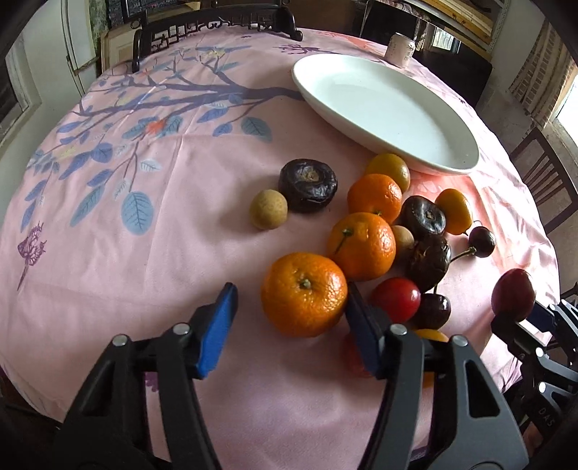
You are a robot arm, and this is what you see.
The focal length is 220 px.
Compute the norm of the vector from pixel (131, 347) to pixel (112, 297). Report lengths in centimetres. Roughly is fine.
7 centimetres

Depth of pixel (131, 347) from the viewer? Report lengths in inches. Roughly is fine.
2 inches

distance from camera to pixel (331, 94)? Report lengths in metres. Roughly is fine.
0.23 metres

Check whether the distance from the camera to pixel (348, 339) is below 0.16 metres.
yes

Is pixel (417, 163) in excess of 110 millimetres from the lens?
yes

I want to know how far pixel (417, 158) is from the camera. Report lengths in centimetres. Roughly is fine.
15 centimetres

